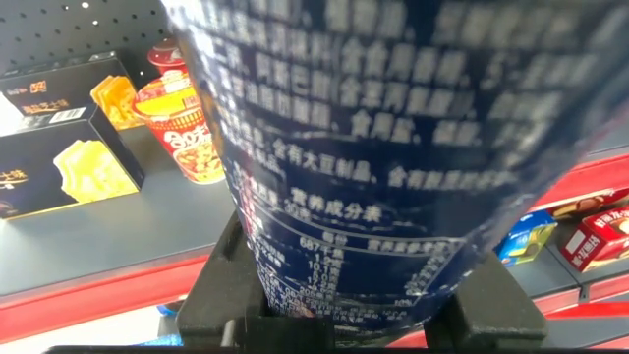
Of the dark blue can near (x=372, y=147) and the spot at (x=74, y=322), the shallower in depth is the dark blue can near (x=372, y=147).
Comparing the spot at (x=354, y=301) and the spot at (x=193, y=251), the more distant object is the spot at (x=193, y=251).
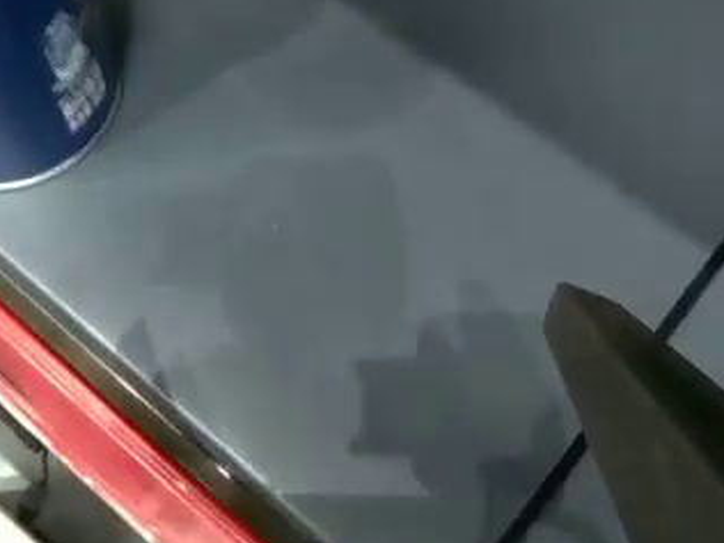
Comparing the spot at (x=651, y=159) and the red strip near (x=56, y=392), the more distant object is the spot at (x=651, y=159).
